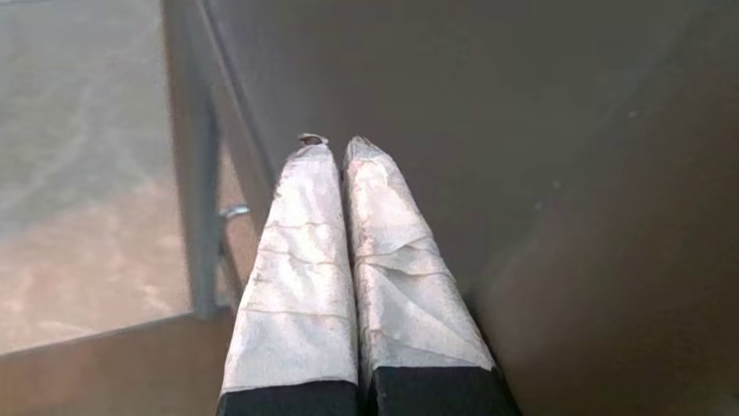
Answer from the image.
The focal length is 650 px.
[request] What's the distance to the point at (18, 69) from the camera position? Roughly is fine.
[reply] Roughly 93 centimeters
[request] I need the actual distance from the point at (136, 208) to the point at (1, 33), not the on-screen one. Roughly is fine.
[reply] Roughly 41 centimeters
[request] Where along the depth axis is the point at (136, 208), counting from the camera? Roughly is fine.
[reply] Roughly 84 centimeters
[request] What's the camera depth reading for the point at (131, 56)? Roughly is fine.
[reply] Roughly 98 centimeters
[request] How far back is the point at (1, 33) relative to the point at (0, 175), as seen by the camera? Roughly is fine.
[reply] Roughly 13 centimeters
